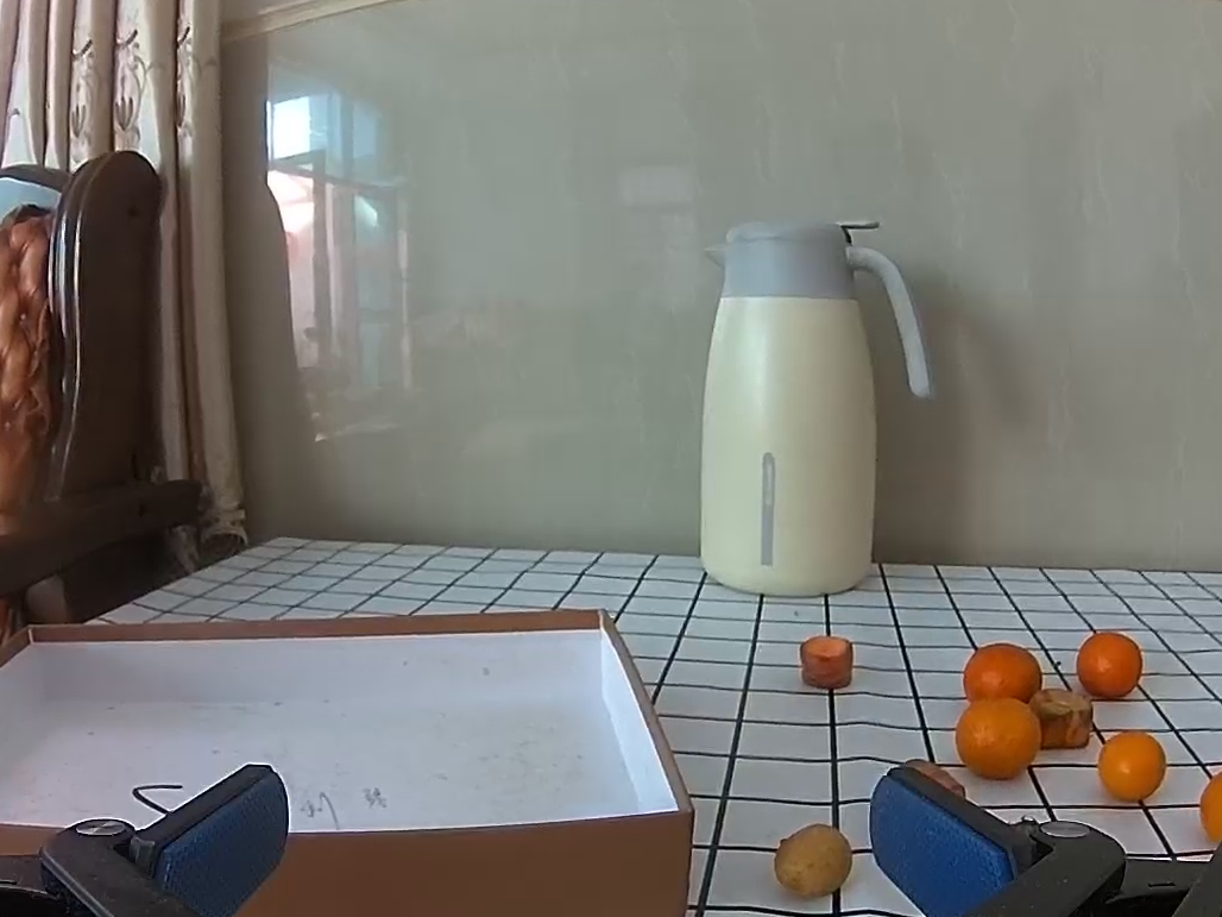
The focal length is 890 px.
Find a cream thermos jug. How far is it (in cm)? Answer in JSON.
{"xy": [791, 369], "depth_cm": 59.9}
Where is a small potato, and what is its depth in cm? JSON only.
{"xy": [817, 858], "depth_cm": 28.3}
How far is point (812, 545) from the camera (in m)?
0.620
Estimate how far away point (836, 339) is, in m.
0.598
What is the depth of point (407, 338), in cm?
81.0
